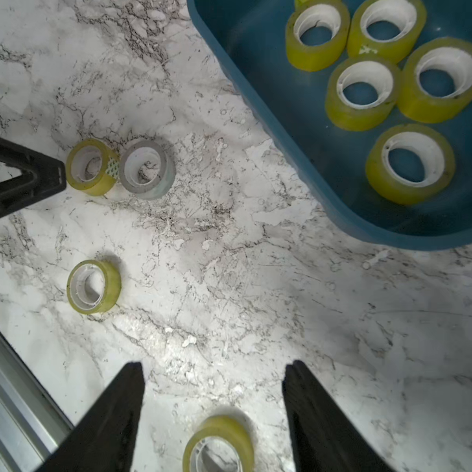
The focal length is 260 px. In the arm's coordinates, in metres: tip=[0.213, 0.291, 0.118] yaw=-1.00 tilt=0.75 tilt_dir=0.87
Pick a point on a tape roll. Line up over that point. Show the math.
Tape roll: at (449, 54)
Where the gripper would land: (254, 341)
Gap right in the picture ~ 0.141 m
Gap up in the picture ~ 0.181 m
Picture right, in the arm's axes = (cos(yaw), sin(yaw)) = (cos(-1.00), sin(-1.00)) = (0.540, -0.841)
Picture up, in the arm's axes = (-sin(yaw), cos(yaw)) = (0.841, 0.540)
Move = gap right * picture right + gap up * picture up = 0.141 * (0.540, -0.841) + 0.181 * (0.841, 0.540) = (0.228, -0.021) m
New position = tip + move = (0.213, 0.291) + (0.228, -0.021) = (0.441, 0.270) m
Length of the move = sqrt(0.228**2 + (-0.021)**2) = 0.229 m
Lined up already (within 0.02 m)? 0.229 >= 0.02, so no
